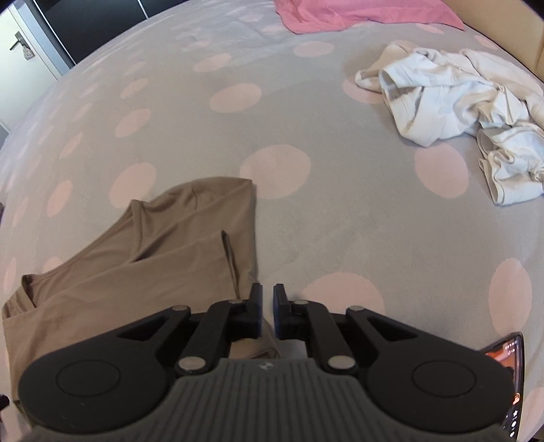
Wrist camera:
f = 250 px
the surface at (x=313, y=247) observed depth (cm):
20.6
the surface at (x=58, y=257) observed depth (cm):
26.2
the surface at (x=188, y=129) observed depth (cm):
30.7
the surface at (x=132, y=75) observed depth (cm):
46.7
